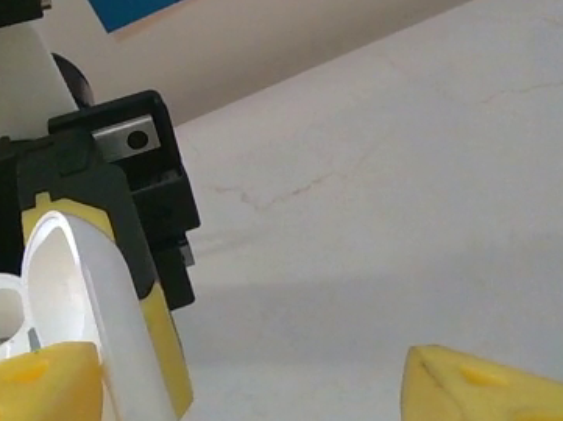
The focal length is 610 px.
**Question:** Which one's further back, point column 292, row 103 or point column 273, row 370?
**Answer:** Point column 292, row 103 is more distant.

**Question:** Please determine how far apart point column 445, row 228 and point column 265, row 229 are.
**Answer:** Around 16.7 centimeters.

**Question:** If I'm looking through this camera, how far away is point column 265, row 229?
**Answer:** Approximately 59.6 centimeters.

**Question:** Please estimate how far point column 273, row 370 lies from point column 123, row 272.
**Answer:** roughly 39.6 centimeters

